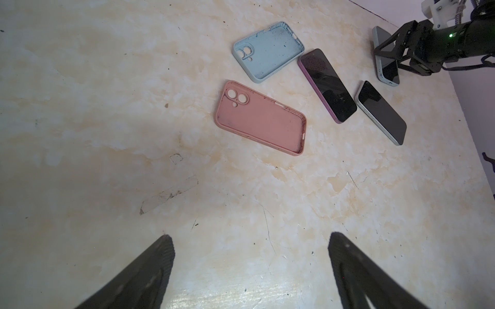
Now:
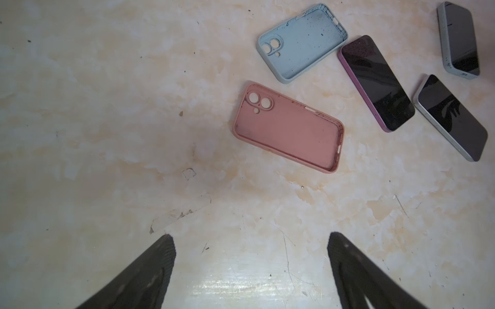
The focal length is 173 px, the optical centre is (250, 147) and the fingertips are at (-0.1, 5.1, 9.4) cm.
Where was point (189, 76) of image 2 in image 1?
[172, 73]
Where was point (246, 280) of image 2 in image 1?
[233, 249]
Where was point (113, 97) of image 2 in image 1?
[97, 88]
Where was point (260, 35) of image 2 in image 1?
[234, 42]
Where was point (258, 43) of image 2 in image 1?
[233, 49]
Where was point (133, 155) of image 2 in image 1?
[120, 142]
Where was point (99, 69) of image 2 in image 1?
[81, 63]
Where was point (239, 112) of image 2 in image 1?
[219, 105]
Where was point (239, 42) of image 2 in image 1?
[216, 47]
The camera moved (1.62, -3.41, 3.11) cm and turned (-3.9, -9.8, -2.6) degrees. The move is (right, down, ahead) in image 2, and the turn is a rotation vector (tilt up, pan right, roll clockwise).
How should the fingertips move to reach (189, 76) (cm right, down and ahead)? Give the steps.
Match in image 1: (172, 73)
Lens distortion: small
Without the rotation = (172, 73) rotated by (3.9, 9.8, 2.6) degrees = (207, 61)
Parallax in x = 207 - 189 = 18 px
Pixels from centre = 207 - 250 = -43 px
Depth = (focal length * move right - pixels from centre * move ahead) / parallax = (173 * 1.62 - (-43) * 3.11) / 18 = (280.26 - (-133.73)) / 18 = 413.99 / 18 = 23.0 cm
Right of the camera: about -8.2 cm
Down from the camera: about -8.8 cm
Offset = (right, down, depth) - fingertips = (-8.2, -8.8, 23.0) - (-0.1, 5.1, 9.4) = (-8.1, -13.9, 13.6) cm
Between the fingers? no
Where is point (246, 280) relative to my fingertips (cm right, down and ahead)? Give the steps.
Match in image 1: (233, 249)
Lens distortion: small
Without the rotation = (233, 249) rotated by (3.9, 9.8, 2.6) degrees = (259, 233)
Parallax in y = 233 - 280 = -47 px
Pixels from centre = 233 - 147 = 86 px
Depth = (focal length * move down - pixels from centre * move ahead) / parallax = (173 * (-3.41) - 86 * 3.11) / (-47) = (-589.93 - 267.46) / (-47) = -857.39 / (-47) = 18.2 cm
Right of the camera: about -0.4 cm
Down from the camera: about 13.1 cm
Offset = (right, down, depth) - fingertips = (-0.4, 13.1, 18.2) - (-0.1, 5.1, 9.4) = (-0.3, 8.0, 8.8) cm
Between the fingers? no
